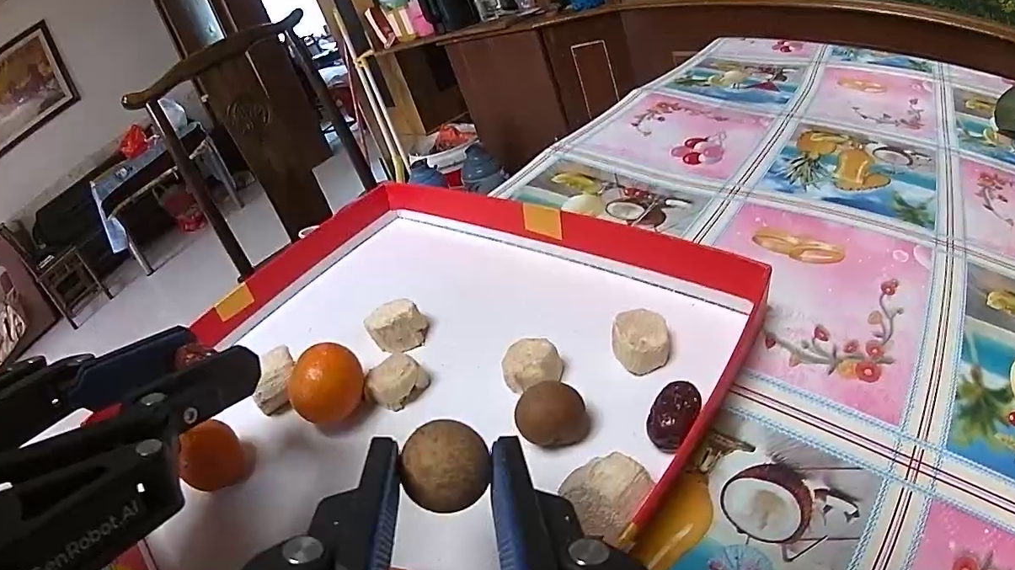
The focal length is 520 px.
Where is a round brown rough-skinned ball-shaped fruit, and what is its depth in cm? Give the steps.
Position in the image: (444, 459)
Opposite edges: (445, 419), (445, 513)
Apparent span = 513 - 419 = 94 px
Real span: about 2.1 cm
Depth = focal length * real span / apparent span = 520 * 2.1 / 94 = 11.6 cm
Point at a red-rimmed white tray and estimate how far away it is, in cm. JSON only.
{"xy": [495, 273], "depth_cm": 26.6}
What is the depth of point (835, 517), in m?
0.119
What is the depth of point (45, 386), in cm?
14.4
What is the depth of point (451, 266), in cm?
28.5
